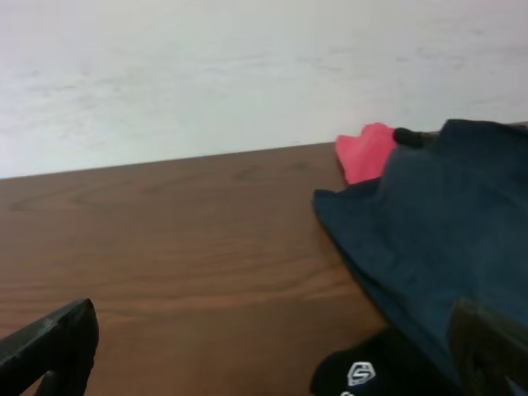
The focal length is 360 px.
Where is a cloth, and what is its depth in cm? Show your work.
Position in the image: (364, 152)
Opposite edges: (339, 159), (395, 145)
Size in pixels = √((395 - 339)² + (159 - 145)²) = 58 px
Real size ≈ 7.6 cm
Depth = focal length · real size / size in pixels = 360 · 7.6 / 58 = 47.2 cm
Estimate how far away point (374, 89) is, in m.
0.58
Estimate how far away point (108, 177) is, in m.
0.56
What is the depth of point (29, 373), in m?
0.07
